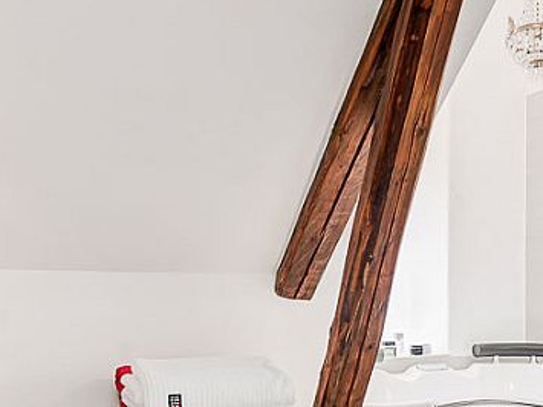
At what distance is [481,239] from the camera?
12.4 ft

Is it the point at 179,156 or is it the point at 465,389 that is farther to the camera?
the point at 465,389

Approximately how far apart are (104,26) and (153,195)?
1.82 ft

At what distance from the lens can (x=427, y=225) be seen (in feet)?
12.6

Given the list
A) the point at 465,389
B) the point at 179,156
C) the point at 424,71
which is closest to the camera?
the point at 424,71

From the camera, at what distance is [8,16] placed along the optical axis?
1685mm

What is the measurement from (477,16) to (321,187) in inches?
26.9

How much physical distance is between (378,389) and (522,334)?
1244 mm

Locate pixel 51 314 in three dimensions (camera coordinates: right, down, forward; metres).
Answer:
(-0.64, 0.34, 2.26)

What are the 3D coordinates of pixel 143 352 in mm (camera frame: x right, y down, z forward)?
(-398, 480, 2335)

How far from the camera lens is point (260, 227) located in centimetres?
235

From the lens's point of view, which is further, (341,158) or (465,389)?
(465,389)

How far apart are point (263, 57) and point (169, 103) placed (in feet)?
0.88

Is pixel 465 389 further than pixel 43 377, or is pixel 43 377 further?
pixel 465 389

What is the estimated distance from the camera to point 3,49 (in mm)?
1742

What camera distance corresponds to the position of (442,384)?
129 inches

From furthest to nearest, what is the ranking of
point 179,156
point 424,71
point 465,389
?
point 465,389 → point 179,156 → point 424,71

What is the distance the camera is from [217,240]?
2348 millimetres

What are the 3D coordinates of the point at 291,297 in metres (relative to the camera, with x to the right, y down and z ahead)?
(0.07, 0.33, 2.51)

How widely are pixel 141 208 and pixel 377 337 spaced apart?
78 cm

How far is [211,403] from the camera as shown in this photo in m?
1.80

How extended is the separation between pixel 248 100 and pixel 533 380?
7.10 feet

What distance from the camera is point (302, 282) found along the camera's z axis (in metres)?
2.47
